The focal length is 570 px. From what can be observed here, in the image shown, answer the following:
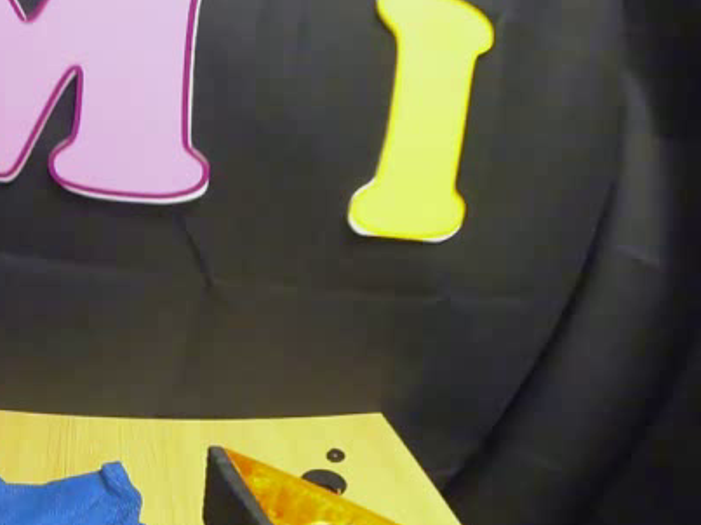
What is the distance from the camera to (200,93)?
312 millimetres

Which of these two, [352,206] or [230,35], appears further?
[352,206]

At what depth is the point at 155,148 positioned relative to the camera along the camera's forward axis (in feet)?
1.022

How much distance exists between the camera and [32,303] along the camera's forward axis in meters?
0.326

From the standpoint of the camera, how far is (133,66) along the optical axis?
28.6 centimetres

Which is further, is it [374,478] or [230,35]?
[374,478]

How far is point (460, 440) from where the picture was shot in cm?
56.1

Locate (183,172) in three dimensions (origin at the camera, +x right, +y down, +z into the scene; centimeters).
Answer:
(-10.0, -6.2, 32.5)

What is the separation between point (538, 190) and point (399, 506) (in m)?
0.291

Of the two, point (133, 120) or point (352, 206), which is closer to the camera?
point (133, 120)

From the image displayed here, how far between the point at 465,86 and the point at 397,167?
88 millimetres

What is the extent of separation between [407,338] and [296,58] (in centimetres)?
25.9

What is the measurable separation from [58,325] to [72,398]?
0.072 meters

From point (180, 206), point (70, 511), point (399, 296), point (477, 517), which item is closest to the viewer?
point (70, 511)

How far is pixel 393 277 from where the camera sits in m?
0.429

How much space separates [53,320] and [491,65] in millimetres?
384

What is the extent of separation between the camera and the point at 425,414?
51.6cm

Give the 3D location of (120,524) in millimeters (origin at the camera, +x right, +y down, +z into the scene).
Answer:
(-109, 167, 261)

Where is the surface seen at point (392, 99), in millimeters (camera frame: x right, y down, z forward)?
(36, -119, 369)

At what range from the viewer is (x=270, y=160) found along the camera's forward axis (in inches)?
13.88

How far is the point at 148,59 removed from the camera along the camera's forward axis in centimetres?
28.8

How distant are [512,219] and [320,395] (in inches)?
8.80

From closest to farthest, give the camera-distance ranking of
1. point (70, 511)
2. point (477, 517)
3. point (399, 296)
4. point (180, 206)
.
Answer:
point (70, 511) → point (180, 206) → point (399, 296) → point (477, 517)
